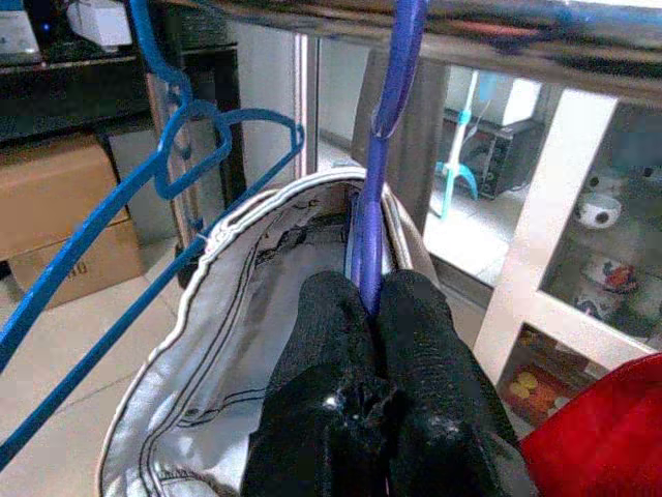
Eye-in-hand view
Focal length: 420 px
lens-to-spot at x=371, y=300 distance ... 8.7 cm
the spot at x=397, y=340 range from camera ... 7.1 cm
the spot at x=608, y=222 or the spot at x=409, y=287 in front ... The spot at x=409, y=287
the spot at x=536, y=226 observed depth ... 60.2 cm
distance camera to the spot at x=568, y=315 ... 63.8 cm
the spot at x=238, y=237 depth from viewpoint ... 11.1 cm
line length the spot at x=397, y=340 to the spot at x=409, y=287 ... 1.6 cm
